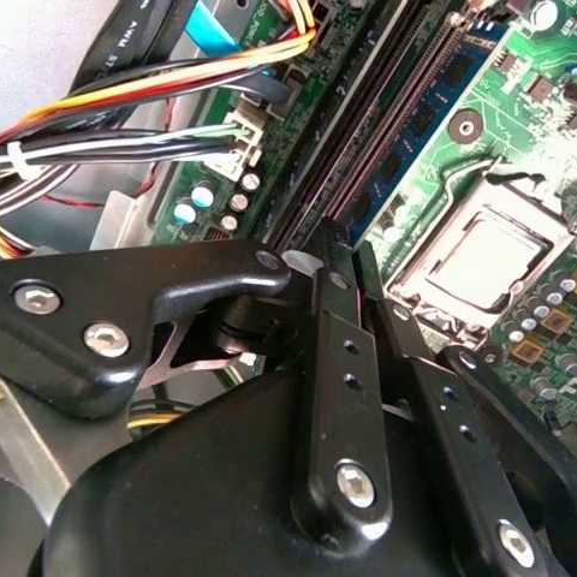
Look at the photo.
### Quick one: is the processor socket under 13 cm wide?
yes

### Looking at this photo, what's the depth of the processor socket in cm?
I'd say 18.3 cm.

